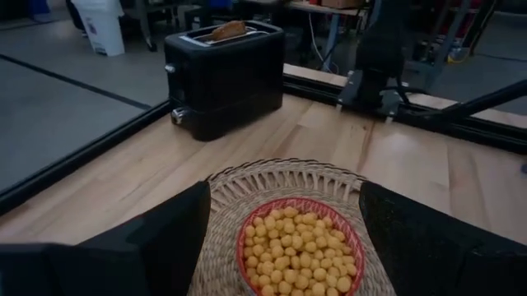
gripper line to the black toaster, vertical (wrist cam) - Up 22 millimetres.
the black toaster horizontal offset from tool tip - Left 81 millimetres.
fingertip plane to the black toaster - 363 millimetres.
